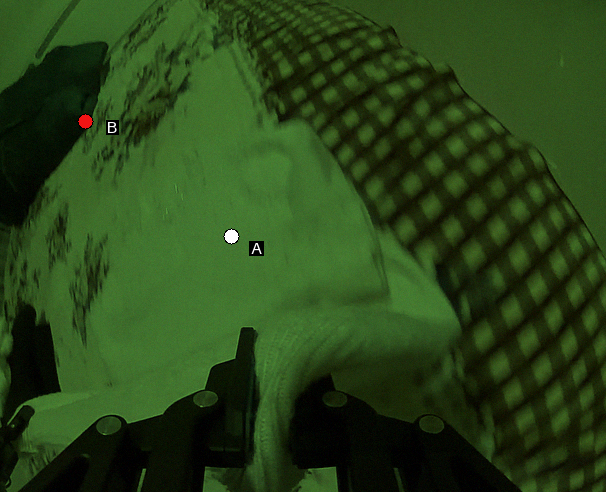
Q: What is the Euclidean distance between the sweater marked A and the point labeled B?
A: about 100.1 centimeters
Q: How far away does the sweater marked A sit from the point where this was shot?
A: about 34.6 centimeters
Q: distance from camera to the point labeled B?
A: about 88.5 centimeters
